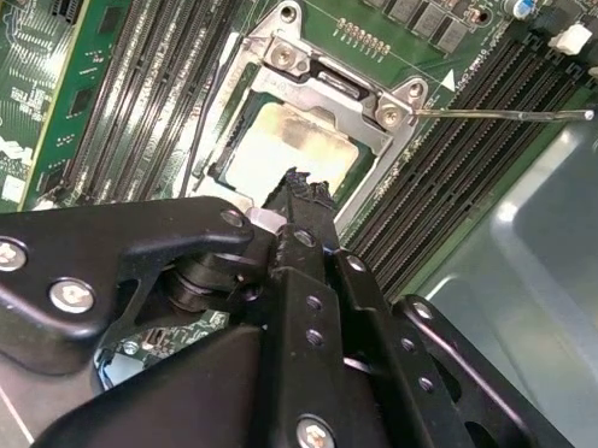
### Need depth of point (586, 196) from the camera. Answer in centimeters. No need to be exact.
18

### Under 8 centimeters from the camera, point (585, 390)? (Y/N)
N

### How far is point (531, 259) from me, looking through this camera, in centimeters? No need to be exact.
19

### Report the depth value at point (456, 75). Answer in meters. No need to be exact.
0.18

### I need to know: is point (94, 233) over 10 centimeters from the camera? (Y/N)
N

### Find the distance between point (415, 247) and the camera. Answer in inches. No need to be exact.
9

